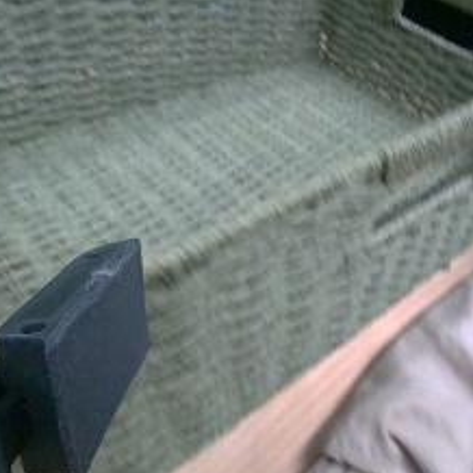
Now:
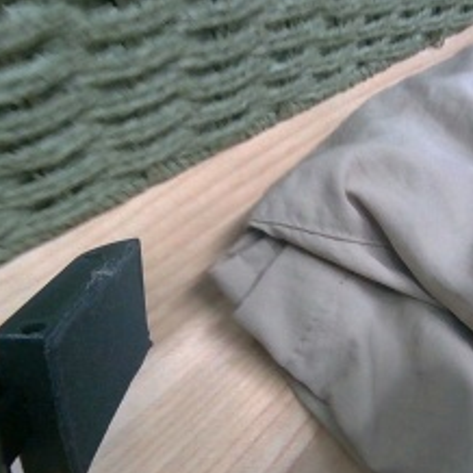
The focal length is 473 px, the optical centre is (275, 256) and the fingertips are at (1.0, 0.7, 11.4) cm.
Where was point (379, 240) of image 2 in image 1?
[413, 468]
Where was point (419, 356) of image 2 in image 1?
out of view
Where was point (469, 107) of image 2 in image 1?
[468, 355]
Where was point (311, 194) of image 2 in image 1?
[366, 434]
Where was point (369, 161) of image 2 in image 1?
[404, 413]
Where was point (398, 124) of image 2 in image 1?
[420, 370]
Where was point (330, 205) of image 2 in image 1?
[379, 444]
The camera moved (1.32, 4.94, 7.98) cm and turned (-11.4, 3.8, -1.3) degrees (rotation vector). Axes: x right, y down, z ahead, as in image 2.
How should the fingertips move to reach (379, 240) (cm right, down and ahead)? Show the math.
In image 1: (413, 468)
Lens distortion: small
Without the rotation = (413, 468) rotated by (11.4, -3.8, 1.3) degrees = (368, 363)
Disparity in y = 363 − 240 = 123 px
Pixels from centre = 363 − 256 = 107 px
Depth = (focal length × move down − pixels from centre × move ahead) ÷ disparity = (473 × 4.94 − 107 × 7.98) ÷ 123 = (2336.62 − 853.86) ÷ 123 = 1482.76 ÷ 123 = 12.1 cm
Right of the camera = (x − centre x) × depth ÷ focal length = (379 − 275) × 12.1 ÷ 473 = 2.7 cm
Down from the camera = (y − centre y) × depth ÷ focal length = (240 − 256) × 12.1 ÷ 473 = -0.4 cm
Offset = (right, down, depth) − fingertips = (2.7, -0.4, 12.1) − (1.0, 0.7, 11.4) = (1.7, -1.1, 0.7) cm
Between the fingers? maybe
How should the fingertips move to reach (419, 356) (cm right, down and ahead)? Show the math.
In image 1: out of view, so can't triangulate
Estimated depth ≈ 11.3 cm
Right of the camera = (x − centre x) × depth ÷ focal length = (419 − 275) × 11.3 ÷ 473 = 3.4 cm
Down from the camera = (y − centre y) × depth ÷ focal length = (356 − 256) × 11.3 ÷ 473 = 2.4 cm
Offset = (right, down, depth) − fingertips = (3.4, 2.4, 11.3) − (1.0, 0.7, 11.4) = (2.4, 1.7, -0.1) cm
Between the fingers? maybe
